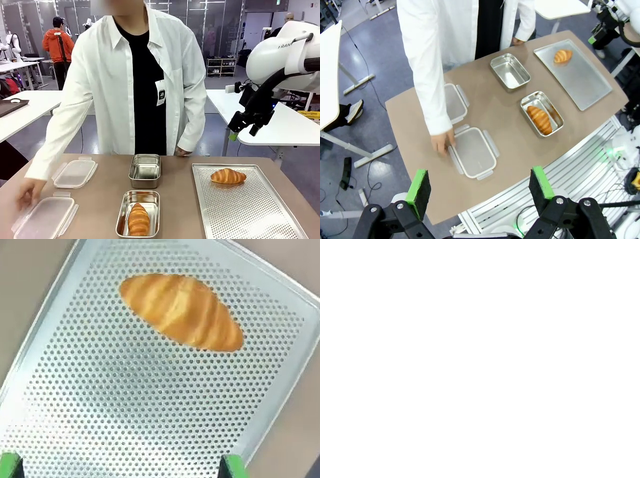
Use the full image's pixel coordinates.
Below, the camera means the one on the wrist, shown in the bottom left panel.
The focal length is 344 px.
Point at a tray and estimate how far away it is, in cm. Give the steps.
Position in the image: (102, 443)
Edge pixels: (33, 320), (260, 442)
Size in pixels = √((260 - 33)² + (442 - 320)²) = 258 px
True size ≈ 30.8 cm
Depth = focal length × true size / size in pixels = 344 × 30.8 / 258 = 41.1 cm
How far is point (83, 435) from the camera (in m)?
0.407
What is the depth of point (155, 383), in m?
0.396
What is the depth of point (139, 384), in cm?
39.7
